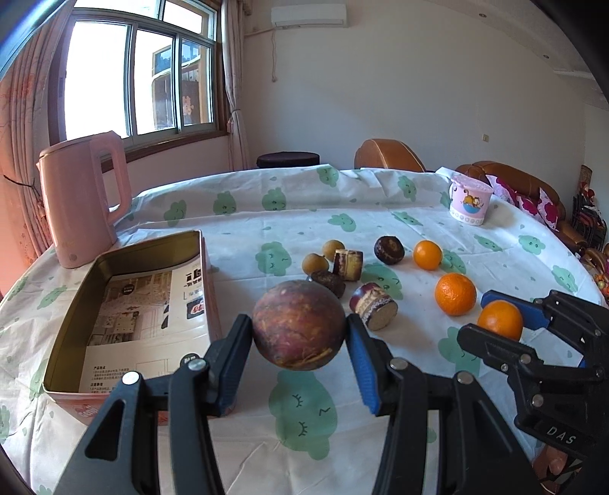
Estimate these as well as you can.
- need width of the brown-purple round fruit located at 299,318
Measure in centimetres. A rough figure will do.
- Approximately 4 centimetres
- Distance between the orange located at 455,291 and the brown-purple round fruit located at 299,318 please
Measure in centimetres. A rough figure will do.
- Approximately 17 centimetres
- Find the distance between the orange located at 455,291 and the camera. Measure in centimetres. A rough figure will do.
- Approximately 18 centimetres
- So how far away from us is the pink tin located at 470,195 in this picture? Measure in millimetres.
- Approximately 355 millimetres
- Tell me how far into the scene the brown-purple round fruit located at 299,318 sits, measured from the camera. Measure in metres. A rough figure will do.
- Approximately 0.10 metres
